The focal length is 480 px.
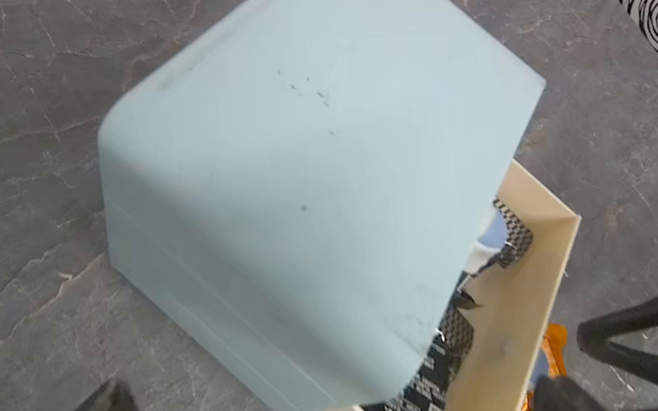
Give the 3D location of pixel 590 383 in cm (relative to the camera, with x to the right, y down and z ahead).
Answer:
(19.8, 12.2, 38.7)

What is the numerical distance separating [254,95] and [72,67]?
0.22 meters

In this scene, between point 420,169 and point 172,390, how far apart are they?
19.2cm

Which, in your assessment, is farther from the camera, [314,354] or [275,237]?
[314,354]

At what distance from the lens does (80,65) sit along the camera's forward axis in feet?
1.10

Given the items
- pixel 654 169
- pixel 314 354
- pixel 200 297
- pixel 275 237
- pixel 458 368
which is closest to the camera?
pixel 275 237

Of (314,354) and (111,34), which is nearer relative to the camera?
(314,354)

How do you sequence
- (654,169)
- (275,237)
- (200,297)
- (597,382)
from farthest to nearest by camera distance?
(654,169) > (597,382) > (200,297) > (275,237)

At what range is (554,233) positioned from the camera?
0.990 ft

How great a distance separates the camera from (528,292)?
287mm

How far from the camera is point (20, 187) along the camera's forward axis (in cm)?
29.7

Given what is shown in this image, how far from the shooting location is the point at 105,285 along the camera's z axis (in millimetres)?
296

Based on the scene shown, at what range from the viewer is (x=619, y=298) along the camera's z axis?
0.43 metres

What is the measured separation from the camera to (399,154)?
0.630ft

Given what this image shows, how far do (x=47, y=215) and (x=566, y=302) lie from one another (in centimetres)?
38.4

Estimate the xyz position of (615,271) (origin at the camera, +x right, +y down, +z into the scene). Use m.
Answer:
(0.254, 0.052, 0.438)

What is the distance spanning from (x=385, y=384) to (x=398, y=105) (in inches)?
3.91

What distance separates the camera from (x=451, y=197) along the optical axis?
194 mm

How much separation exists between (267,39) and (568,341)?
334 millimetres

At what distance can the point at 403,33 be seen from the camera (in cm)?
21.6

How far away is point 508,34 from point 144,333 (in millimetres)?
446

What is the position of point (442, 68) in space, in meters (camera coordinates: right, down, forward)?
(0.053, -0.060, 0.217)

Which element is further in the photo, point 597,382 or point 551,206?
point 597,382
